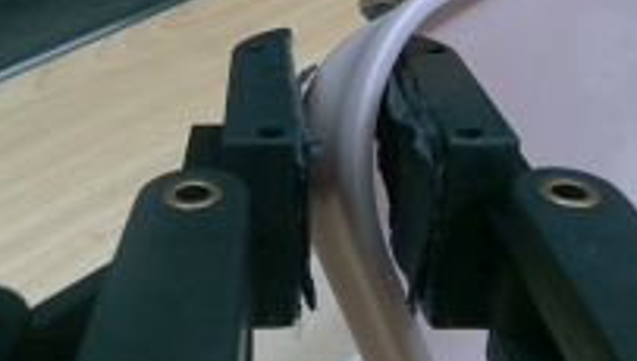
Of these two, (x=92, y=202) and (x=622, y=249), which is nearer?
(x=622, y=249)

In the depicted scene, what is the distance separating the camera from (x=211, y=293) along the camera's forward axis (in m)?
0.062

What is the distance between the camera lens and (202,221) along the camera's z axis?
0.072 metres

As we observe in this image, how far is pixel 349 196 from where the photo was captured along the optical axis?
101mm

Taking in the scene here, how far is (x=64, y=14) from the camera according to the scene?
1359mm

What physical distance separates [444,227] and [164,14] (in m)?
0.390

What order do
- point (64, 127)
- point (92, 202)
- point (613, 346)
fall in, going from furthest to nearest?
point (64, 127) > point (92, 202) > point (613, 346)

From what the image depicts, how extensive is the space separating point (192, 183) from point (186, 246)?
0.011 m

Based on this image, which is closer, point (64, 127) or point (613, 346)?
point (613, 346)

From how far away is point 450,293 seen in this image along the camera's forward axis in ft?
0.297

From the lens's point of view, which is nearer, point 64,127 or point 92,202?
point 92,202

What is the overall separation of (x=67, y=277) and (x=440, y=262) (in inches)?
10.92

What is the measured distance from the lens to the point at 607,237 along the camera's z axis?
0.071 m

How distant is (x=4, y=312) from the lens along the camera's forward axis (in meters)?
0.061

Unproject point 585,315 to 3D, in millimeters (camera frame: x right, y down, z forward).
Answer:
(23, 12, 62)

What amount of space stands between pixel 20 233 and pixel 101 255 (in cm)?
4.4

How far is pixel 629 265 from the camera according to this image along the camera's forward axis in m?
0.067

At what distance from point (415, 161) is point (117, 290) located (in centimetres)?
4.3

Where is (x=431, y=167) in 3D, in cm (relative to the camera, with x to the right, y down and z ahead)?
(1.4, -0.2, 8.5)

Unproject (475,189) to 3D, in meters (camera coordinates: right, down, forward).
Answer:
(0.019, 0.001, 0.084)

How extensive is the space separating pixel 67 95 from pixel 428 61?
0.333 meters

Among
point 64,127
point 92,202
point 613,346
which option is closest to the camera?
point 613,346

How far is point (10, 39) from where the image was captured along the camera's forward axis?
4.293 ft
